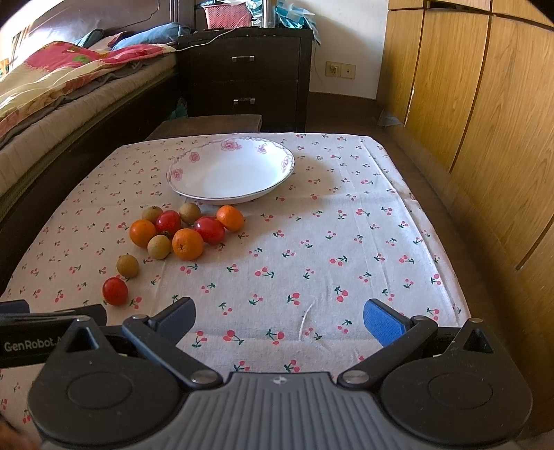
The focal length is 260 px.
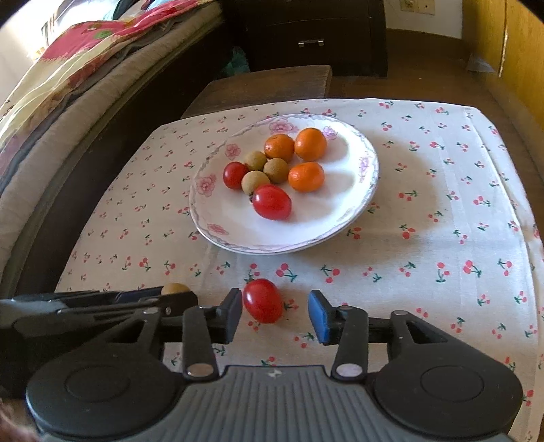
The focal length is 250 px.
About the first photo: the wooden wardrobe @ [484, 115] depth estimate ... 485 millimetres
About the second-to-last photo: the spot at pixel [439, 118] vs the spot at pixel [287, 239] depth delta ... 421 millimetres
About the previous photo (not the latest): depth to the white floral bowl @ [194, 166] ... 381 millimetres
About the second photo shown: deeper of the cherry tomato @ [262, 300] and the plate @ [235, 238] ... the plate
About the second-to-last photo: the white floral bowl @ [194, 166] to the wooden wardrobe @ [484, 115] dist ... 751 millimetres
